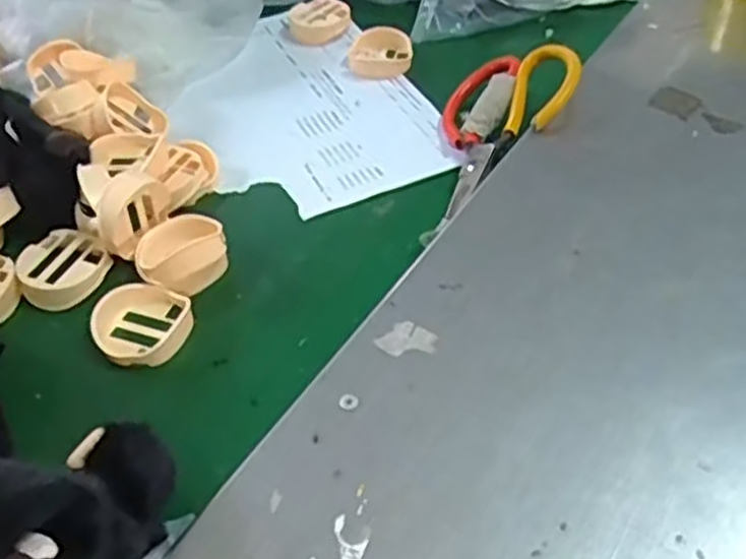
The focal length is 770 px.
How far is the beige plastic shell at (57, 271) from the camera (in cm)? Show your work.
Edges: (22, 294), (103, 245)
Actual size ≈ 6.2 cm
Size in the image = √((103 - 22)² + (294 - 245)²) = 95 px
Depth = focal length × actual size / size in the image = 770 × 6.2 / 95 = 50.3 cm
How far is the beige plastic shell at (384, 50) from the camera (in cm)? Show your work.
Edges: (347, 53), (412, 53)
Actual size ≈ 5.7 cm
Size in the image = 412 - 347 = 65 px
Depth = focal length × actual size / size in the image = 770 × 5.7 / 65 = 67.5 cm
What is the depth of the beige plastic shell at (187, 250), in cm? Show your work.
Edges: (134, 257), (228, 257)
Actual size ≈ 6.1 cm
Size in the image = 228 - 134 = 94 px
Depth = focal length × actual size / size in the image = 770 × 6.1 / 94 = 50.0 cm
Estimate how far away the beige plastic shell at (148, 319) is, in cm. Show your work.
Edges: (89, 324), (194, 324)
Actual size ≈ 6.4 cm
Size in the image = 194 - 89 = 105 px
Depth = focal length × actual size / size in the image = 770 × 6.4 / 105 = 46.9 cm
